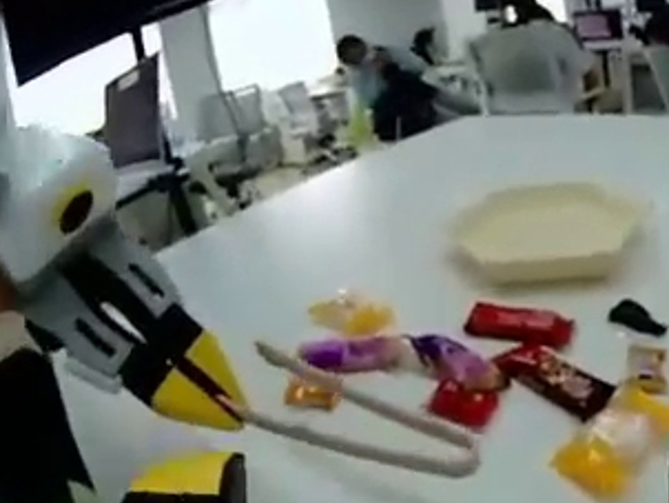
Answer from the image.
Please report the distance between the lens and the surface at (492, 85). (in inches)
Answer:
approximately 77.7 inches
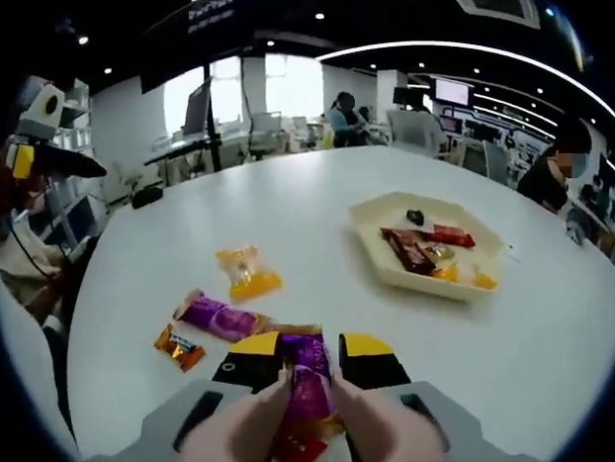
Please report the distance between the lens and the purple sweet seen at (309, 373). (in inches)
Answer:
approximately 3.6 inches
